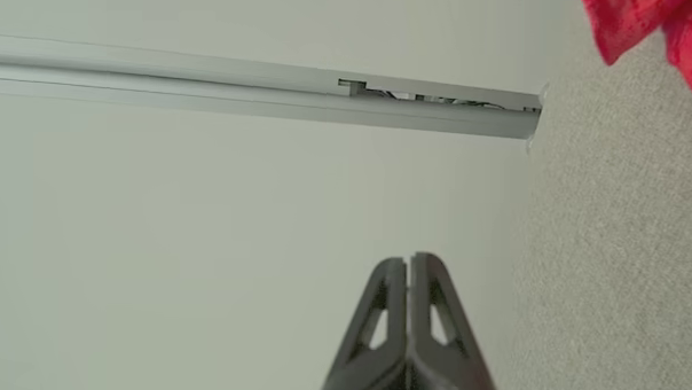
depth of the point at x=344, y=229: 0.809 m
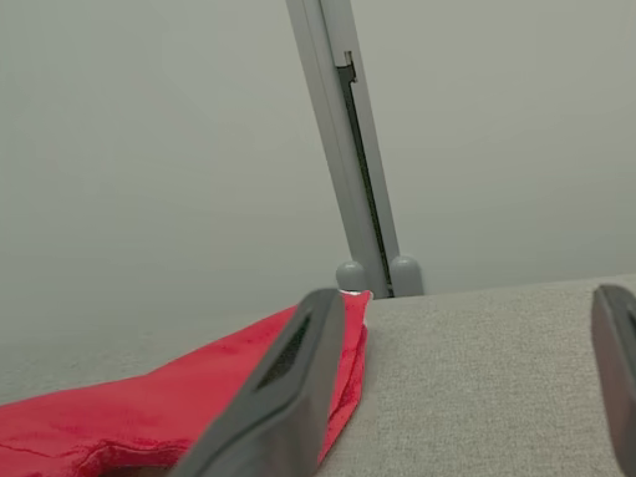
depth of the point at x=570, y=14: 0.630 m
